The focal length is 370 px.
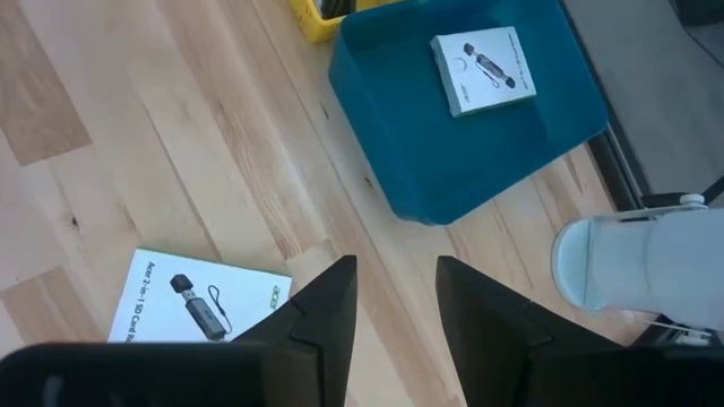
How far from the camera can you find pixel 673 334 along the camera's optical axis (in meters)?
0.455

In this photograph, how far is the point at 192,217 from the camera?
292 millimetres

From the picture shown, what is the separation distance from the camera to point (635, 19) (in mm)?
1982

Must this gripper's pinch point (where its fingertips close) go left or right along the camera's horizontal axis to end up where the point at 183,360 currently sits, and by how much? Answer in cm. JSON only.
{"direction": "left", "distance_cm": 2.8}

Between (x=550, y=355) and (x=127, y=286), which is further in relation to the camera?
(x=127, y=286)

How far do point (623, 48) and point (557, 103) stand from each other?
6.601 feet

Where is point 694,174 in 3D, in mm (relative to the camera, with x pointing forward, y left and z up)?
(1988, -1802, 170)

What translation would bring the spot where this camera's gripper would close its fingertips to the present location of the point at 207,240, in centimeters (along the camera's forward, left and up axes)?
(18.5, 13.6, -0.9)

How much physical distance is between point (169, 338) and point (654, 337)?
0.537m

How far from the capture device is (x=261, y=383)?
36mm

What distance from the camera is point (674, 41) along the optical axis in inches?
81.94

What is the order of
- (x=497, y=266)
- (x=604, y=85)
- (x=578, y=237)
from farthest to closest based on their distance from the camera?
1. (x=604, y=85)
2. (x=578, y=237)
3. (x=497, y=266)

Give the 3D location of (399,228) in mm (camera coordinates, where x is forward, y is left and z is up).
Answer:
(358, -35, -22)

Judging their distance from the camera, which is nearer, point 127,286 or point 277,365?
point 277,365

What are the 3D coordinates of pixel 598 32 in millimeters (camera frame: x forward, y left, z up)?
(1867, -1205, 891)

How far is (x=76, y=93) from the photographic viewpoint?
0.899ft

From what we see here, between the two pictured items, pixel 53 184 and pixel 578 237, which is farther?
pixel 578 237

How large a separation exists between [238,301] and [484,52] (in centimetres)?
34.9

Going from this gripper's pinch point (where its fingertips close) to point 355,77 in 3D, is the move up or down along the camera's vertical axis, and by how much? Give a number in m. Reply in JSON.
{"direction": "up", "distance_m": 0.120}

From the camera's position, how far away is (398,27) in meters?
0.352

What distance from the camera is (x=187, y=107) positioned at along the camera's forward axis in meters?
0.301

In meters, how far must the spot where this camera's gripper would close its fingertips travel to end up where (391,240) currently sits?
0.245

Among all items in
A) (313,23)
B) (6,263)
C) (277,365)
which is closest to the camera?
(277,365)

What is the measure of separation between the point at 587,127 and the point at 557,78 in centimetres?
6.5

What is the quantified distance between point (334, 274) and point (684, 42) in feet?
9.587

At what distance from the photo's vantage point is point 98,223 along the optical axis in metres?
0.269

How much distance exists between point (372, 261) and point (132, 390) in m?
0.310
